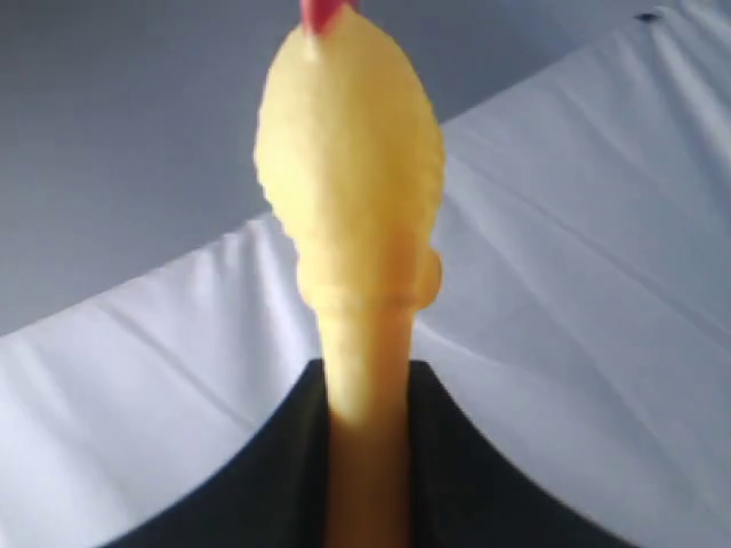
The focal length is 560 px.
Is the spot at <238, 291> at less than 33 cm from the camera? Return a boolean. false
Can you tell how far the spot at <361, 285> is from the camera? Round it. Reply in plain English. The distance from the camera to the spot at <361, 285> is 10 cm.
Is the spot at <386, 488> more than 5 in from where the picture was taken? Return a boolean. false
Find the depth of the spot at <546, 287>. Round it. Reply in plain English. The spot at <546, 287> is at a depth of 73 cm.
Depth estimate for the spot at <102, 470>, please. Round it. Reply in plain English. The estimated depth of the spot at <102, 470> from the camera is 64 cm.
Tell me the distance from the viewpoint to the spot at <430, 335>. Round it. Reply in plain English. The estimated depth of the spot at <430, 335> from the camera is 69 cm.
